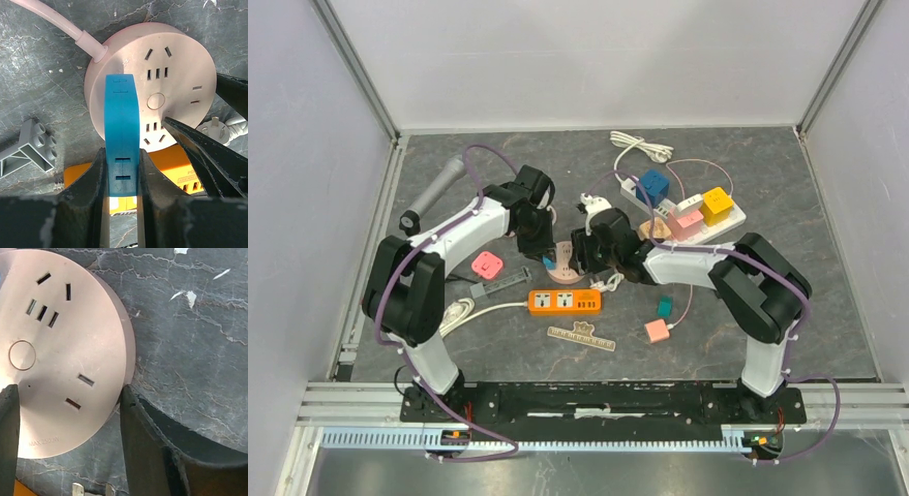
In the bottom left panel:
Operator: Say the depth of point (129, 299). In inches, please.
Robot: It's 6.4 inches away.
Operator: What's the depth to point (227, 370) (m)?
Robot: I'd say 0.161 meters.
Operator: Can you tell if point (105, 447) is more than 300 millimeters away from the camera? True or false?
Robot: False
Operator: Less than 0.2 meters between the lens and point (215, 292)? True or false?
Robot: True
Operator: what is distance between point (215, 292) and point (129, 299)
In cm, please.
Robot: Close to 4.1 centimeters.
